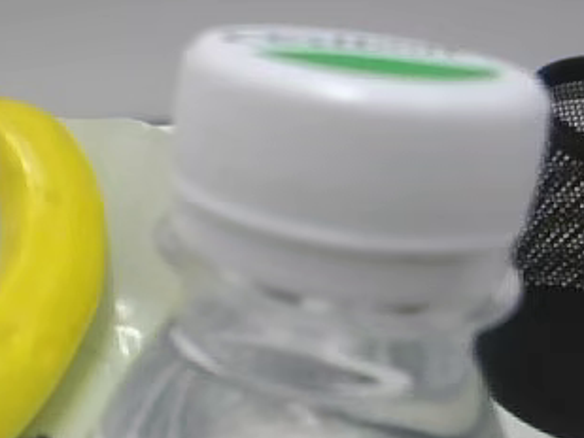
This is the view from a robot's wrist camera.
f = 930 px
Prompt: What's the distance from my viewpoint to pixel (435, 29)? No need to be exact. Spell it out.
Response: four hundred ninety-two millimetres

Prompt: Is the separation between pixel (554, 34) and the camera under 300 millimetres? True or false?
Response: false

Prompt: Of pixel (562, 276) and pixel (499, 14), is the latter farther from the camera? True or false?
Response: true

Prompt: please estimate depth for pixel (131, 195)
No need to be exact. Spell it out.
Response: three hundred twenty-four millimetres

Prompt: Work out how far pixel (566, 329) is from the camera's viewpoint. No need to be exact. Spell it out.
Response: two hundred eighty-eight millimetres

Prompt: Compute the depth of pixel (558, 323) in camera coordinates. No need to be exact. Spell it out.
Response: two hundred ninety millimetres

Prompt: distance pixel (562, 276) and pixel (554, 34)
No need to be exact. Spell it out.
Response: two hundred seventy millimetres

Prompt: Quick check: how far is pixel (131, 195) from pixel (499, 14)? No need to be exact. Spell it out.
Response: two hundred sixty millimetres

